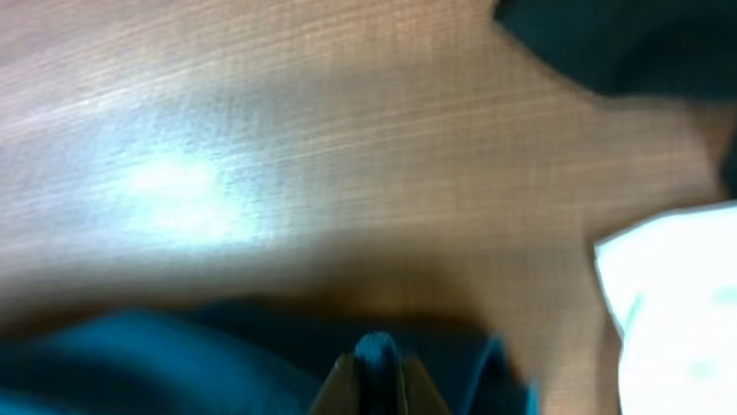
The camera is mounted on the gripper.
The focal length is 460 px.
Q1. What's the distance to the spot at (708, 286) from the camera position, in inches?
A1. 6.1 inches.

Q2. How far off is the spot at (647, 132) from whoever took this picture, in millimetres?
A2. 166 millimetres.

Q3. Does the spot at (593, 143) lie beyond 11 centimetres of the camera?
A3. Yes.

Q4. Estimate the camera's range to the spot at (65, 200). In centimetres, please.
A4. 25.5 centimetres.

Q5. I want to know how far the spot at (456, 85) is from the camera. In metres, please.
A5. 0.185 metres.

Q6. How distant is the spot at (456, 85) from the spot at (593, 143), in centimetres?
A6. 5.8 centimetres.

